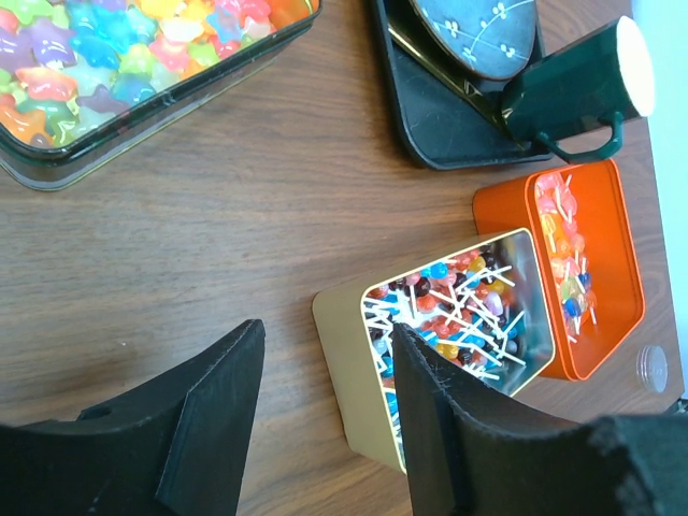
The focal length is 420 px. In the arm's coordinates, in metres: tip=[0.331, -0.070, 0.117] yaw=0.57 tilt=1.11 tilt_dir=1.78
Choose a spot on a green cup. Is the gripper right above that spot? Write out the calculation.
Green cup: pixel (575, 90)
Where the gripper would land: (224, 328)
Error right in the picture ≈ 0.270 m
Error up in the picture ≈ 0.201 m
Picture right, in the arm's axes = (cos(yaw), sin(yaw)) = (cos(0.57), sin(0.57)) = (0.842, 0.540)
Picture up, in the arm's axes = (-sin(yaw), cos(yaw)) = (-0.540, 0.842)
Move = error right × picture right + error up × picture up = 0.270 × (0.842, 0.540) + 0.201 × (-0.540, 0.842) = (0.119, 0.315) m
Target = tip + move = (0.331, -0.070) + (0.119, 0.315) = (0.450, 0.245) m
Length of the move = √(0.119² + 0.315²) = 0.337 m
Lined up (within 0.02 m)? 0.337 ≥ 0.02, so no
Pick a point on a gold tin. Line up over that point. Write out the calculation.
Gold tin: pixel (349, 376)
Where the gripper would land: (224, 328)
Error right in the picture ≈ 0.071 m
Error up in the picture ≈ -0.029 m
Picture right, in the arm's axes = (cos(yaw), sin(yaw)) = (cos(0.57), sin(0.57)) = (0.842, 0.540)
Picture up, in the arm's axes = (-sin(yaw), cos(yaw)) = (-0.540, 0.842)
Move = error right × picture right + error up × picture up = 0.071 × (0.842, 0.540) + (-0.029) × (-0.540, 0.842) = (0.075, 0.014) m
Target = tip + move = (0.331, -0.070) + (0.075, 0.014) = (0.406, -0.056) m
Length of the move = √(0.075² + 0.014²) = 0.076 m
Lined up before the move (within 0.02 m)? 0.076 ≥ 0.02, so no
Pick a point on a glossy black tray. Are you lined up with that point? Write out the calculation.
Glossy black tray: pixel (430, 119)
Where the gripper would land: (224, 328)
Error right in the picture ≈ 0.168 m
Error up in the picture ≈ 0.173 m
Picture right, in the arm's axes = (cos(yaw), sin(yaw)) = (cos(0.57), sin(0.57)) = (0.842, 0.540)
Picture up, in the arm's axes = (-sin(yaw), cos(yaw)) = (-0.540, 0.842)
Move = error right × picture right + error up × picture up = 0.168 × (0.842, 0.540) + 0.173 × (-0.540, 0.842) = (0.048, 0.236) m
Target = tip + move = (0.331, -0.070) + (0.048, 0.236) = (0.379, 0.166) m
Length of the move = √(0.048² + 0.236²) = 0.241 m
Lined up (within 0.02 m)? 0.241 ≥ 0.02, so no
